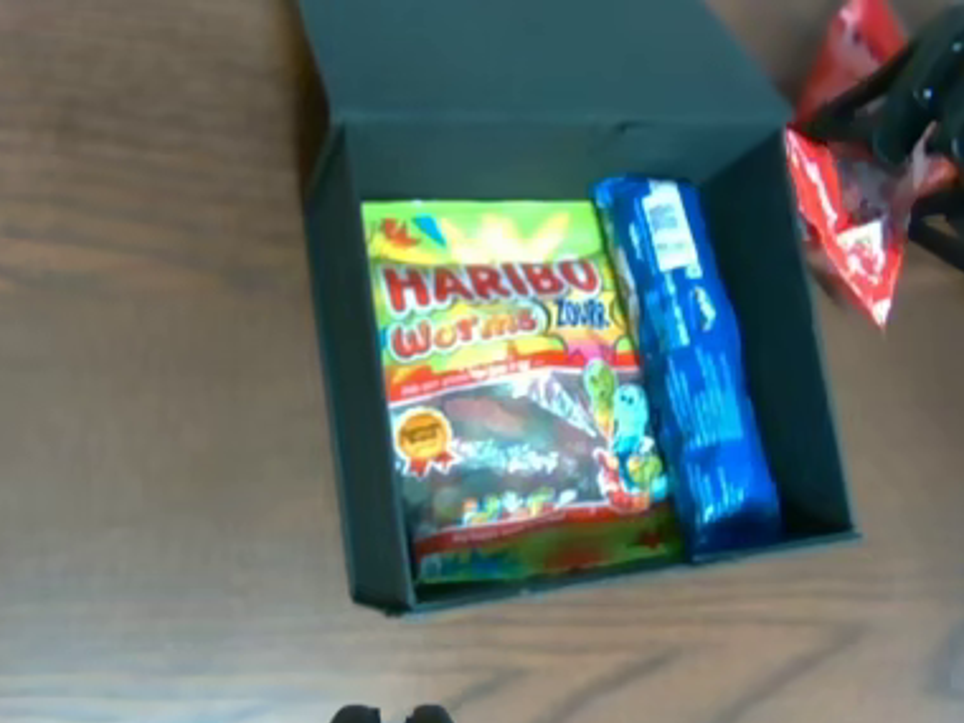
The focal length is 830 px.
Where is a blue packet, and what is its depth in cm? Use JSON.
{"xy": [726, 503], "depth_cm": 35.0}
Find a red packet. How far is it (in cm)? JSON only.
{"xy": [856, 199], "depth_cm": 39.7}
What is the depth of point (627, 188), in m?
0.375
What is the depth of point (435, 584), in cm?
33.2
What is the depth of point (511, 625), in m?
0.379
